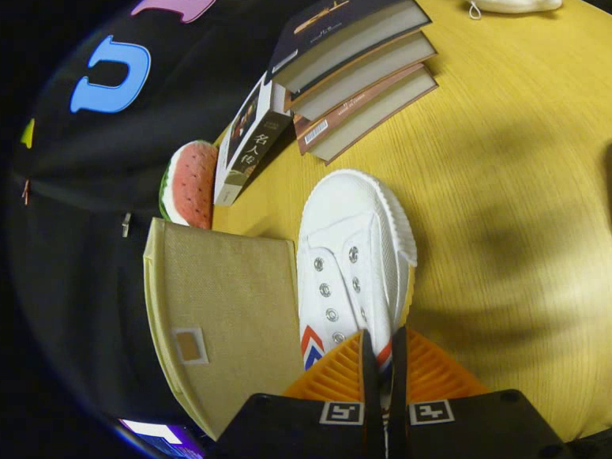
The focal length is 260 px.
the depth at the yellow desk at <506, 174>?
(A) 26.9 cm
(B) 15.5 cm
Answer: B
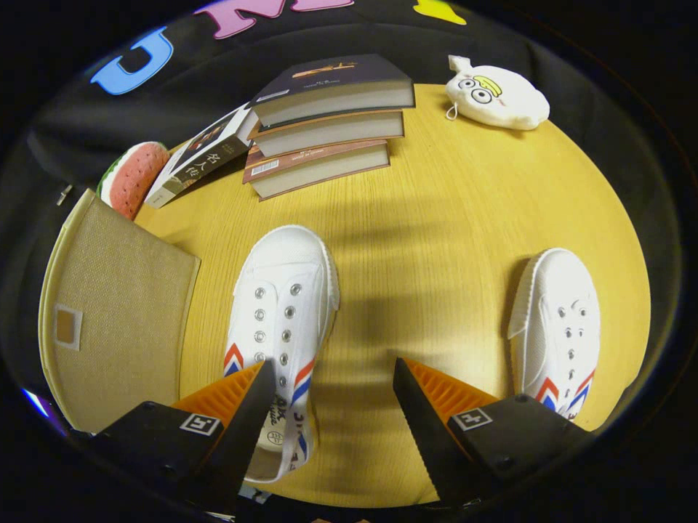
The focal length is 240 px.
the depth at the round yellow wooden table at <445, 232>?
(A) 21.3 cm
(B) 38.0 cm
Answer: A
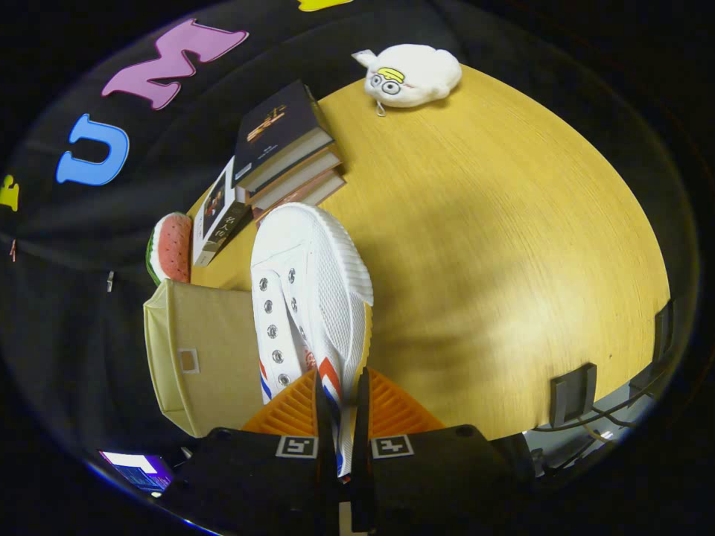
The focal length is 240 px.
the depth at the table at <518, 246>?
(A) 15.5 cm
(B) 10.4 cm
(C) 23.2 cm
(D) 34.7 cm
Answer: C
